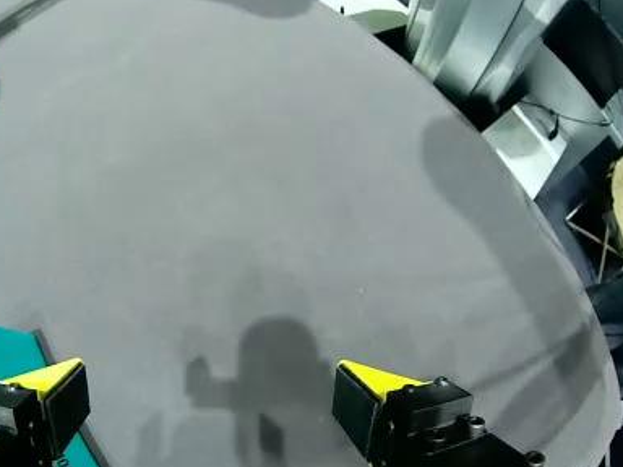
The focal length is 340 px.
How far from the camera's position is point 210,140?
371mm

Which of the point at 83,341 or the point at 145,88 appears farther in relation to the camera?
the point at 145,88

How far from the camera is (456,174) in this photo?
41.5cm

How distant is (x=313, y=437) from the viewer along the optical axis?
275 millimetres

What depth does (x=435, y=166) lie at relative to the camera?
413 millimetres

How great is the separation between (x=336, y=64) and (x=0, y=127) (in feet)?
1.663

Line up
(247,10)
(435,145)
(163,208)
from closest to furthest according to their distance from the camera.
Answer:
1. (163,208)
2. (435,145)
3. (247,10)

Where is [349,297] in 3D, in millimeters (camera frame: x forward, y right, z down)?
(331, 38, 61)

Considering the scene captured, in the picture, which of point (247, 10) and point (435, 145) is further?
point (247, 10)

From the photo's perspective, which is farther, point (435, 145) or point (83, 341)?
point (435, 145)

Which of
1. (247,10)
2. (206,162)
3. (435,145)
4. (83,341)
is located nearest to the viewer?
(83,341)

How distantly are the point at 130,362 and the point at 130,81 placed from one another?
36.2 centimetres

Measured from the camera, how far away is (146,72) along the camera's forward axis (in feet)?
1.311

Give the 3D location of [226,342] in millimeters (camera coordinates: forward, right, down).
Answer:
(293, -74, 99)

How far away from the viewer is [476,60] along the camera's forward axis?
68.1cm

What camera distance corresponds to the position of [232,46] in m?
0.441

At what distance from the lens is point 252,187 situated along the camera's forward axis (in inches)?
14.03

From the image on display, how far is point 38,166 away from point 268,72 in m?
0.328

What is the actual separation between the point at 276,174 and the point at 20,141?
1.159 ft

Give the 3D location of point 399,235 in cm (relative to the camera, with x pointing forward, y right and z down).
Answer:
(36.6, 9.7, 0.2)

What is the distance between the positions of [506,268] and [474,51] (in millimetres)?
556

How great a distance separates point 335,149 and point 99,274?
0.292m

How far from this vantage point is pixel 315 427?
27.9 centimetres
